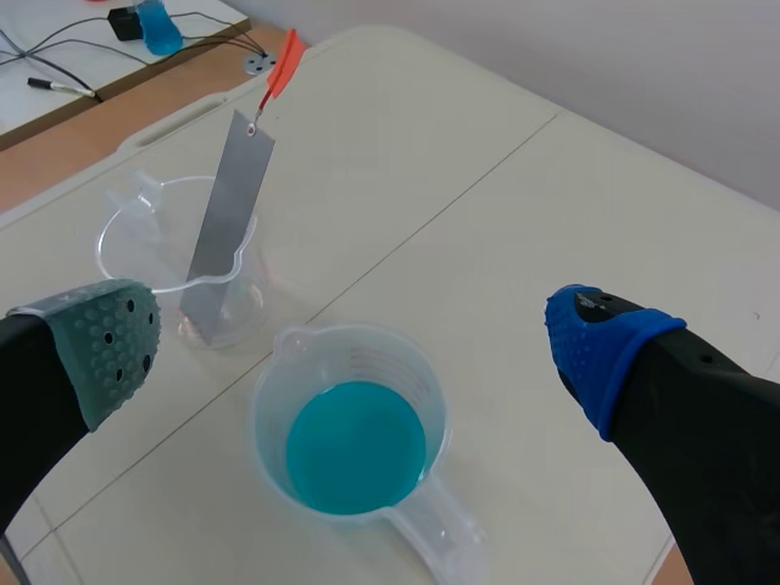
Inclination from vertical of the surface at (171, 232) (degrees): 9 degrees
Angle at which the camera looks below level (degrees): 57 degrees
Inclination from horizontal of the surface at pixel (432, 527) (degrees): 17 degrees
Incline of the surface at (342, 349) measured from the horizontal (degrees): 82 degrees
